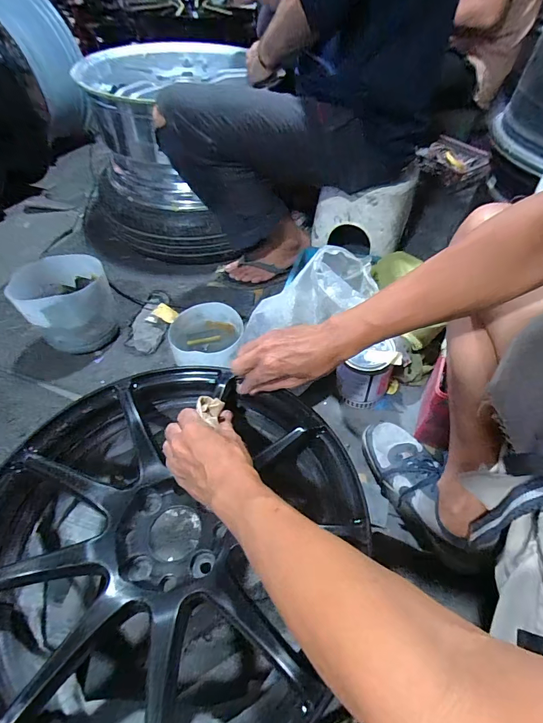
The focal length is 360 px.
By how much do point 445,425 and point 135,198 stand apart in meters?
0.856

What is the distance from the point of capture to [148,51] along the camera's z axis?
0.890 meters

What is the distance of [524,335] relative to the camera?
1.311 ft

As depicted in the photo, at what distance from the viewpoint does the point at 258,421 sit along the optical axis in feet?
1.729

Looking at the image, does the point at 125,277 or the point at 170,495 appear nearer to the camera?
the point at 170,495

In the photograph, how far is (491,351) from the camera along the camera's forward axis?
455 millimetres

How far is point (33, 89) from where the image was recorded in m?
1.268

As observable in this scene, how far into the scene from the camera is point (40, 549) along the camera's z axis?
43.8 cm

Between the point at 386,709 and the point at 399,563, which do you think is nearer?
the point at 386,709

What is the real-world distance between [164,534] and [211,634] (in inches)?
6.22

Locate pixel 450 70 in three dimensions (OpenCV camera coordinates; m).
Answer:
(0.597, -0.964, 1.223)

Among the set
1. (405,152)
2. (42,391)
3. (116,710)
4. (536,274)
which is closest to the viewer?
(536,274)

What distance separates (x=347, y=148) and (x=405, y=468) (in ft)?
2.070

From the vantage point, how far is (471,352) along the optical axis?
18.50 inches

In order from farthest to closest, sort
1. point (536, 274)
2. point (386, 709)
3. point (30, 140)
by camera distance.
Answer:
point (30, 140)
point (536, 274)
point (386, 709)

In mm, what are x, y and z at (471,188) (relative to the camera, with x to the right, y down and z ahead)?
(720, -620, 1300)

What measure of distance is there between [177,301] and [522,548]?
81.9 cm

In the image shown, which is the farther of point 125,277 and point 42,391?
point 125,277

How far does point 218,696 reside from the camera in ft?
1.451

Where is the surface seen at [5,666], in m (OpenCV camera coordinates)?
(-0.256, 0.295, 0.349)

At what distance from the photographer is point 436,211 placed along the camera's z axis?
127.6 centimetres

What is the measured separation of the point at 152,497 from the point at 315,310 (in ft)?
1.443

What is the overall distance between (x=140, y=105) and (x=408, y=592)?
2.952 feet
